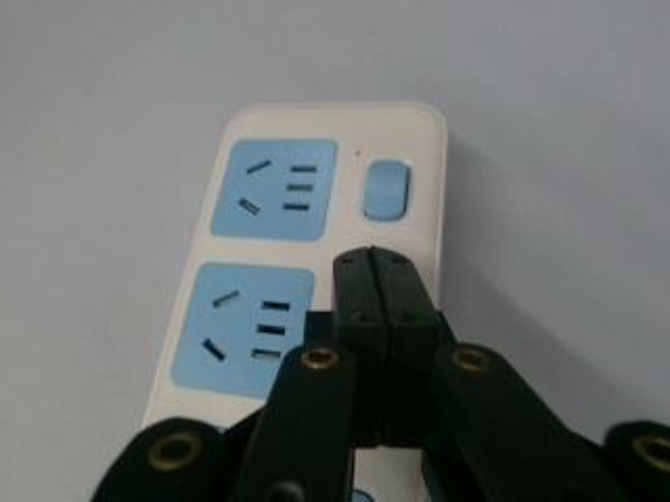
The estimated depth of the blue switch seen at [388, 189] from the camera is 5 in.
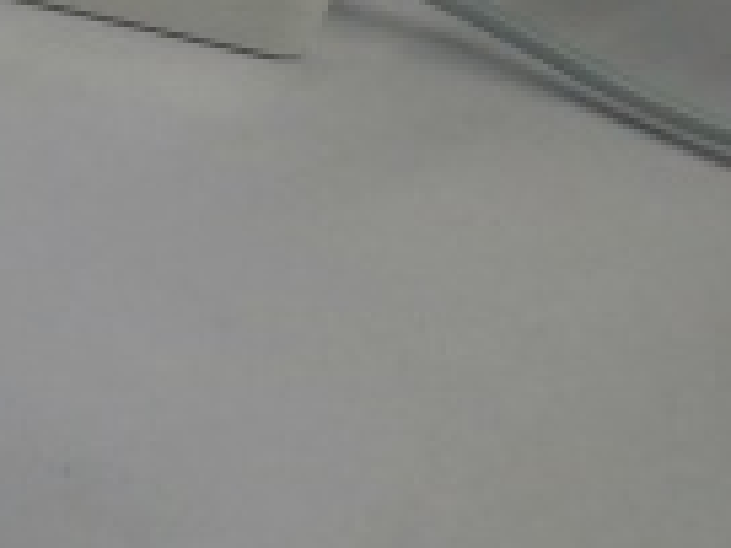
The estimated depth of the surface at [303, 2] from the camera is 12 in.
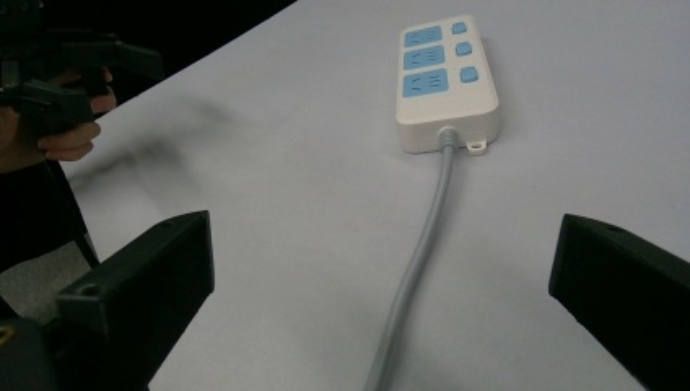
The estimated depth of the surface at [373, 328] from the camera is 7 in.
